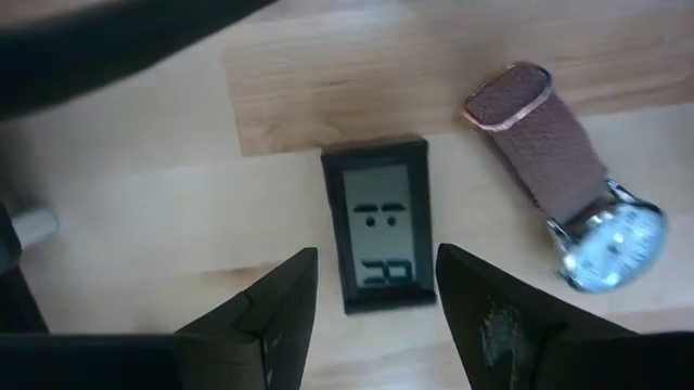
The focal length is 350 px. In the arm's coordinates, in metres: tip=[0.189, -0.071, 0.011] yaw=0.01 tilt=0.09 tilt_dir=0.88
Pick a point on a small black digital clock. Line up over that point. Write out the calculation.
Small black digital clock: at (378, 237)
Spot straight below the gripper: (375, 240)
Offset right in the image ≈ 0.001 m
Offset up in the image ≈ 0.001 m
Image right, in the arm's axes = (cos(yaw), sin(yaw)) = (cos(0.01), sin(0.01)) = (1.000, 0.010)
Image up, in the arm's axes = (-sin(yaw), cos(yaw)) = (-0.010, 1.000)
Move = offset right × image right + offset up × image up = 0.001 × (1.000, 0.010) + 0.001 × (-0.010, 1.000) = (0.001, 0.001) m
Goal = tip + move = (0.189, -0.071) + (0.001, 0.001) = (0.190, -0.070) m
Length of the move = √(0.001² + 0.001²) = 0.001 m
Lined up before the move (within 0.02 m)? 0.001 < 0.02, so yes
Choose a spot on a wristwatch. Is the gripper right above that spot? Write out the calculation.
Wristwatch: at (578, 194)
Spot straight below the gripper: (375, 240)
Offset right in the image ≈ 0.067 m
Offset up in the image ≈ 0.017 m
Image right, in the arm's axes = (cos(yaw), sin(yaw)) = (cos(0.01), sin(0.01)) = (1.000, 0.010)
Image up, in the arm's axes = (-sin(yaw), cos(yaw)) = (-0.010, 1.000)
Move = offset right × image right + offset up × image up = 0.067 × (1.000, 0.010) + 0.017 × (-0.010, 1.000) = (0.067, 0.018) m
Goal = tip + move = (0.189, -0.071) + (0.067, 0.018) = (0.256, -0.053) m
Length of the move = √(0.067² + 0.018²) = 0.069 m
Lined up (within 0.02 m)? 0.069 ≥ 0.02, so no
